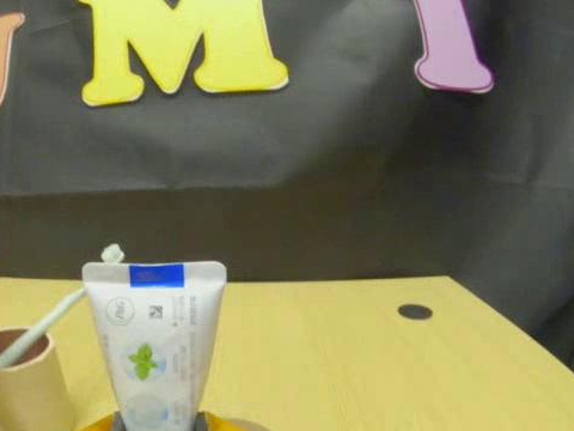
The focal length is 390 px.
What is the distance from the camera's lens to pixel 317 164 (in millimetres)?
597

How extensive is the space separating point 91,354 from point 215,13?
0.625 m

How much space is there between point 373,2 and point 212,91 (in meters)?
0.341

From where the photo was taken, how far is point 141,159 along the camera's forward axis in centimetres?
58.5

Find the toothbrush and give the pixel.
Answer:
[61,308]

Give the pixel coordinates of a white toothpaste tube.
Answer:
[152, 346]

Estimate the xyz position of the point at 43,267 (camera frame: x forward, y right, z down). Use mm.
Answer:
(584, -433, 103)

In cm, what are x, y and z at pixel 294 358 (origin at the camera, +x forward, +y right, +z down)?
(38.9, 1.5, 17.1)

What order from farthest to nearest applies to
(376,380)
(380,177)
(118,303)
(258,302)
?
(380,177)
(258,302)
(376,380)
(118,303)

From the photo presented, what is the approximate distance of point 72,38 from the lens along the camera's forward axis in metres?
0.571

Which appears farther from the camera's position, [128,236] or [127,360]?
[128,236]

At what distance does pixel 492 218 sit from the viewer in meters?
0.614

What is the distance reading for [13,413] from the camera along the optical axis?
181 millimetres

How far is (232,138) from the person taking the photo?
0.591 m

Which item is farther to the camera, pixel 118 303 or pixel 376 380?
pixel 376 380

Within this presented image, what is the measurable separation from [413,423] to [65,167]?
25.53 inches

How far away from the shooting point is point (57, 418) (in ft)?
0.689

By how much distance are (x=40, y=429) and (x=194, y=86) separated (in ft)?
1.889

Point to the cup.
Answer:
(23,394)

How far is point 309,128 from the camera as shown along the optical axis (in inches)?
23.22
